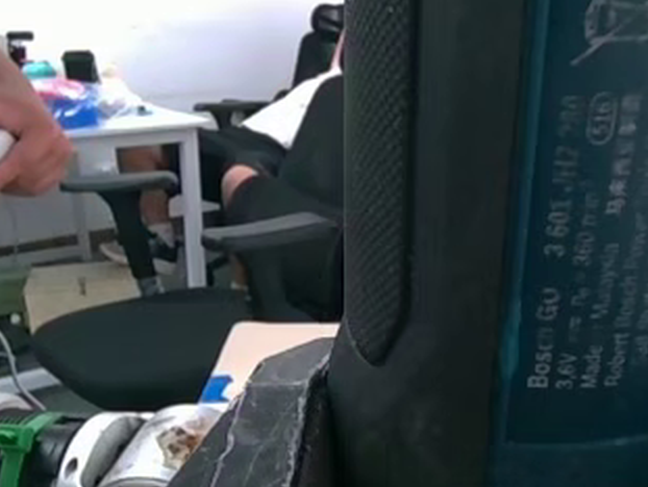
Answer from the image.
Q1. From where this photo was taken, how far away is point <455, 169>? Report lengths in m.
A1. Roughly 0.060 meters from the viewpoint.

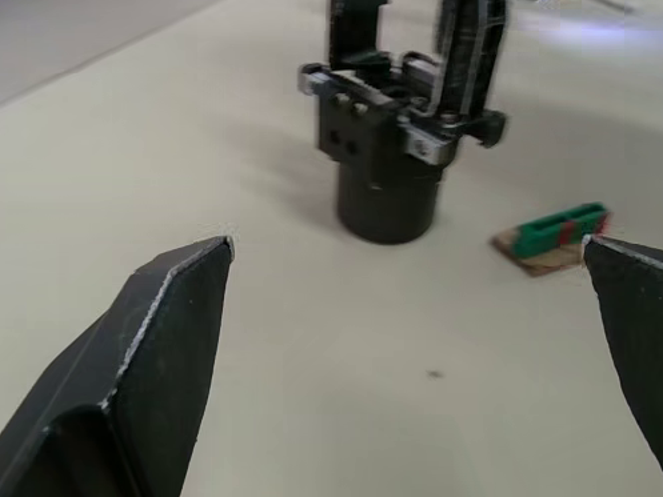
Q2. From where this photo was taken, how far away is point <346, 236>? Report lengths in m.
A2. Roughly 0.230 meters from the viewpoint.

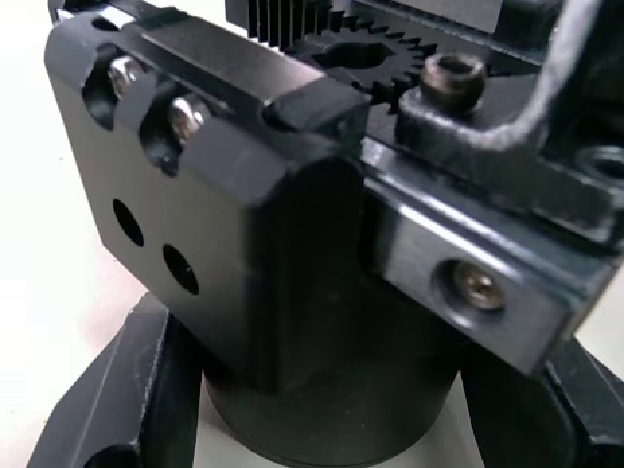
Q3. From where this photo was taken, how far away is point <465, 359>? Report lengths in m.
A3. Roughly 0.082 meters from the viewpoint.

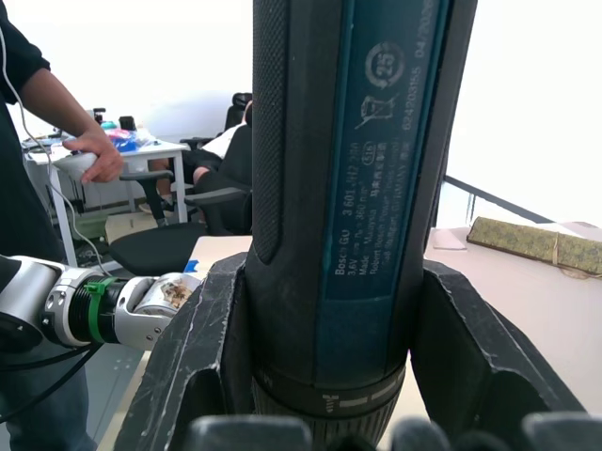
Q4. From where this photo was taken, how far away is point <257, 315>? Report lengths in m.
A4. Roughly 0.075 meters from the viewpoint.

